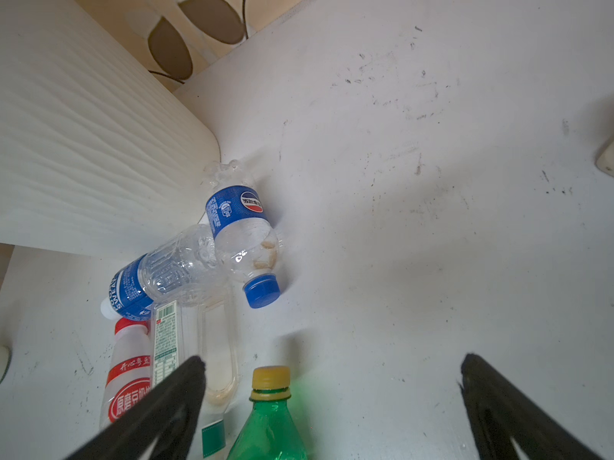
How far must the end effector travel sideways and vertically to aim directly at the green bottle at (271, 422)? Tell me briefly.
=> The offset is 45 mm left and 117 mm down.
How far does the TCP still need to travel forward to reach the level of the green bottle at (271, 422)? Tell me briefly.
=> Approximately 46 mm.
